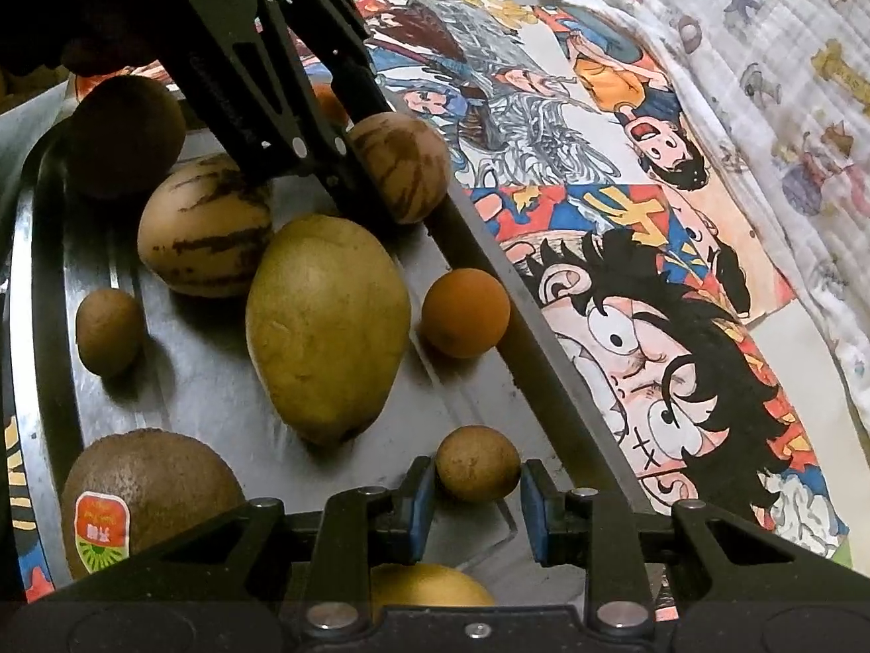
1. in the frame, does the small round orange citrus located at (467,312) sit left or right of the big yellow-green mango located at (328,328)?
right
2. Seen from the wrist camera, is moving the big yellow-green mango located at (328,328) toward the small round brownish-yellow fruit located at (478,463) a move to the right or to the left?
right
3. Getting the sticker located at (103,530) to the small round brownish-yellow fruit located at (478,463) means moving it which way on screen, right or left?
right
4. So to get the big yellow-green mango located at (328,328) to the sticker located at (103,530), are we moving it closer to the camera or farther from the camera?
closer
